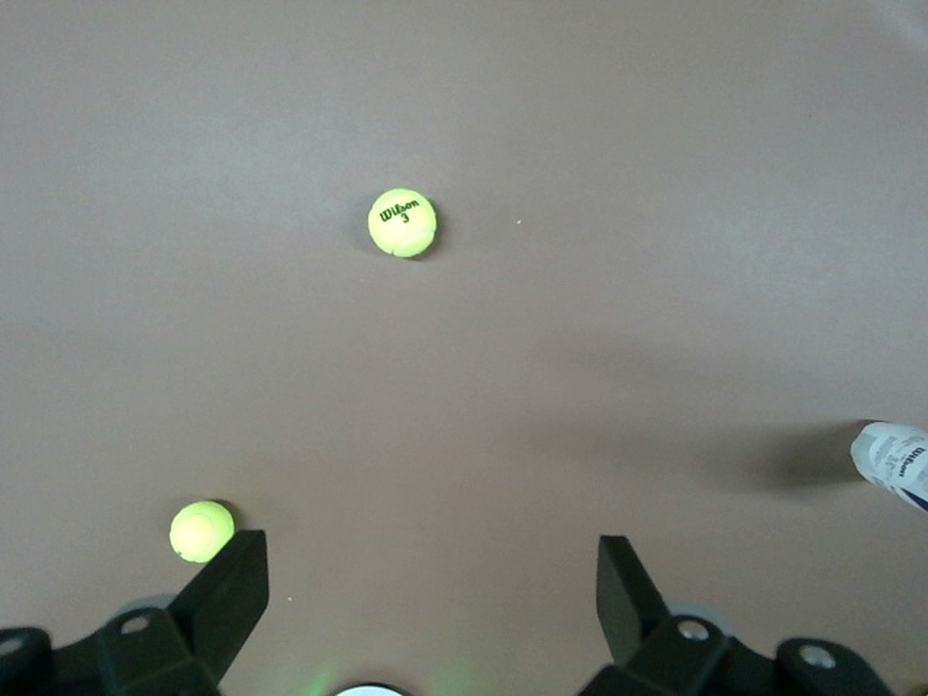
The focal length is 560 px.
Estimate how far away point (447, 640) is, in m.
0.69
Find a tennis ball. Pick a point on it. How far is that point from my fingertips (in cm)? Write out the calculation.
Where the fingertips would meet: pixel (433, 566), depth: about 16.4 cm
Tennis ball: pixel (400, 218), depth: about 55.6 cm
Forward = object depth - fingertip depth = 55.6 - 16.4 = 39.2 cm
Right of the fingertips: about -5.7 cm
Down from the fingertips: about -19.7 cm
Total distance = sqrt(forward^2 + right^2 + down^2) = sqrt(39.2^2 + (-5.7)^2 + (-19.7)^2) = 44.2 cm
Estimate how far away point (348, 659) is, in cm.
70.3
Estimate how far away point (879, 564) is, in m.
0.67
